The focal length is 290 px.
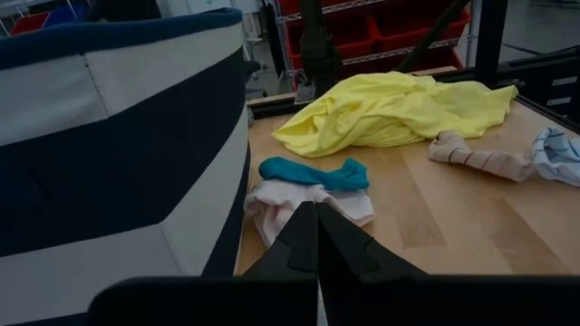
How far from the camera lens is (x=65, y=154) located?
14.1 cm

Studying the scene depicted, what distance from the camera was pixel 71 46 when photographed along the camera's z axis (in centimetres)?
11.8

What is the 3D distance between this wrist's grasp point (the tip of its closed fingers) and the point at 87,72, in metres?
0.115

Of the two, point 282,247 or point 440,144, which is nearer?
point 282,247

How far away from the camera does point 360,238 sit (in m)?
0.075

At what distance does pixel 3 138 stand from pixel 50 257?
84mm

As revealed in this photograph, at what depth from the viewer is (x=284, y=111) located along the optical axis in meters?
0.754

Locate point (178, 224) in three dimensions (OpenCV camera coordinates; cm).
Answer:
(-7.3, 3.7, 18.7)

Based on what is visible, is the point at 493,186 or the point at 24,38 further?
the point at 493,186

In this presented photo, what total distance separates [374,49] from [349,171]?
5.804ft

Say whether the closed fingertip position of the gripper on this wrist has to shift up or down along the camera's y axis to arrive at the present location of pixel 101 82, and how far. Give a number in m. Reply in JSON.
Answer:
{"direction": "up", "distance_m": 0.056}

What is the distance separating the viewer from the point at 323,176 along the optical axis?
389 mm

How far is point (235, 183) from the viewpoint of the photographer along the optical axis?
0.307 meters

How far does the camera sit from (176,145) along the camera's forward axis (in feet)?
0.593

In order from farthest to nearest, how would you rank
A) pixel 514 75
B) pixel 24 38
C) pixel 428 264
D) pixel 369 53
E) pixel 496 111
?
pixel 369 53 → pixel 514 75 → pixel 496 111 → pixel 428 264 → pixel 24 38

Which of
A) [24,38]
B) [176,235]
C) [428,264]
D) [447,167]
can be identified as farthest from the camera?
[447,167]

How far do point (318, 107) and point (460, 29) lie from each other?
1680 millimetres

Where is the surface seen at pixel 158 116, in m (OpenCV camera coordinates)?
(-0.074, -0.028, 0.162)

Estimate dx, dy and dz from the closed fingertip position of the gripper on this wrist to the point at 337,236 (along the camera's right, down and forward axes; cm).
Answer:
(0.2, 0.0, -3.2)

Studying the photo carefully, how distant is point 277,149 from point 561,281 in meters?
0.558

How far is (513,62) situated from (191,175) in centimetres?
81.3

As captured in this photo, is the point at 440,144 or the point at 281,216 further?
the point at 440,144

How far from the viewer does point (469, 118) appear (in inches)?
20.57

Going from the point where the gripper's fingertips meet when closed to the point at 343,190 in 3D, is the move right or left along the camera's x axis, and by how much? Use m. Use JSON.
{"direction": "right", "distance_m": 0.059}

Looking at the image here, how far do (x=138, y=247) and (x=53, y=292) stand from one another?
75mm

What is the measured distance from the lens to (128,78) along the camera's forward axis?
13.9 centimetres

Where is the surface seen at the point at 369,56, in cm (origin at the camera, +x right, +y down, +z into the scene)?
(51.0, -72.6, 193.8)
